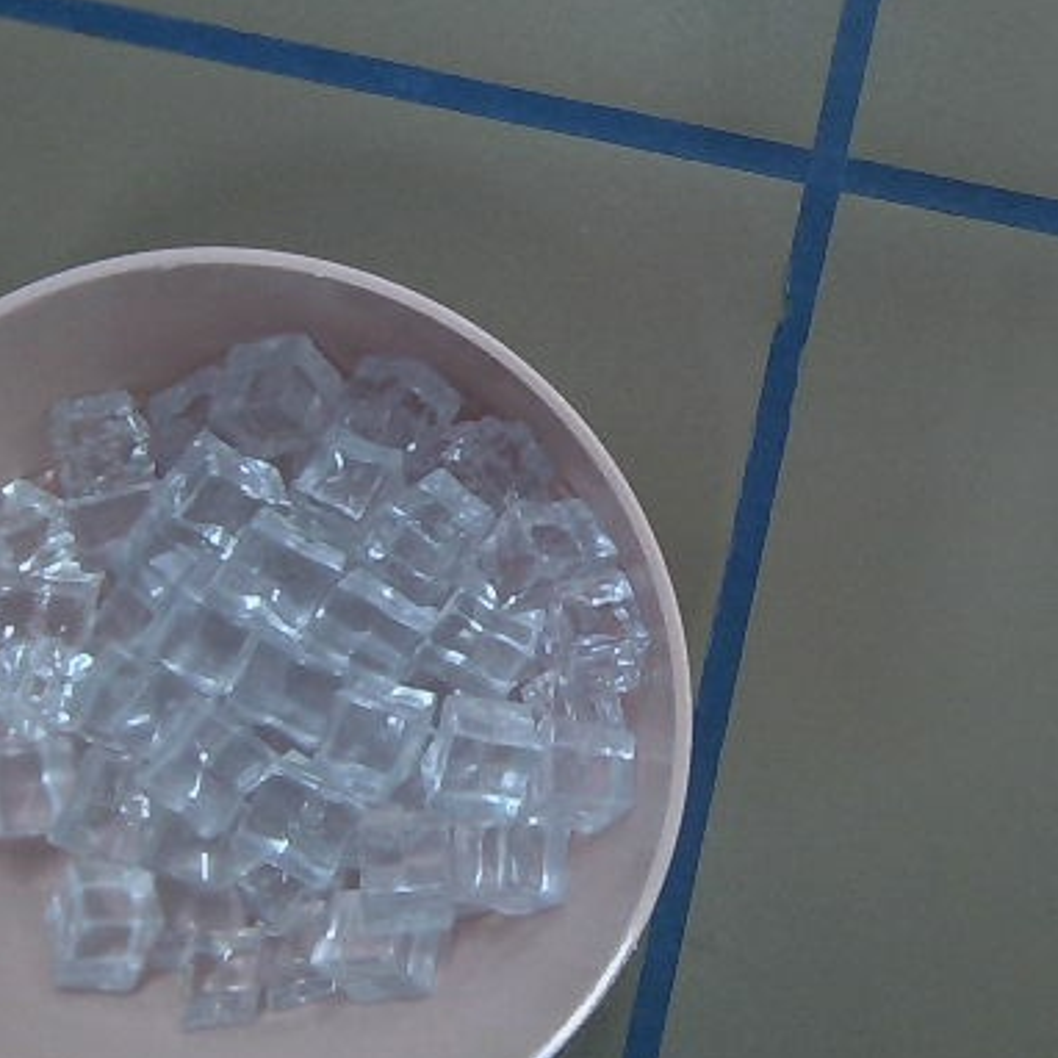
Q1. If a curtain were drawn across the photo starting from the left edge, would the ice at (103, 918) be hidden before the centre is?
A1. Yes.

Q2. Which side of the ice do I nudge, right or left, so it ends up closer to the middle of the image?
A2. Left.

